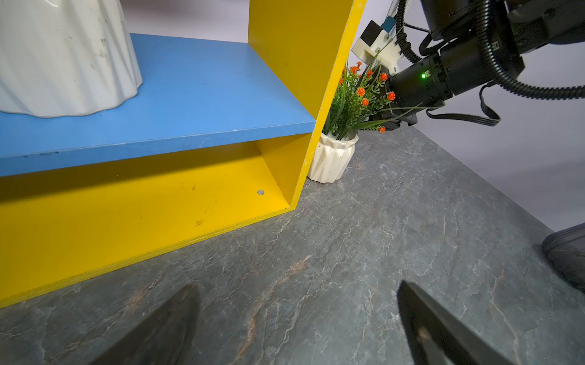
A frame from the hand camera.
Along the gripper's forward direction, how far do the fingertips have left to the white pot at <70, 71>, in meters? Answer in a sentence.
Counting only the direction the gripper points, the white pot at <70, 71> is ahead of the jaw tips by 0.075 m.
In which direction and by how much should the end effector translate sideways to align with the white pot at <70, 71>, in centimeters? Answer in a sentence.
To line the gripper up with the white pot at <70, 71>, it needs to move 13.5 cm to the left.
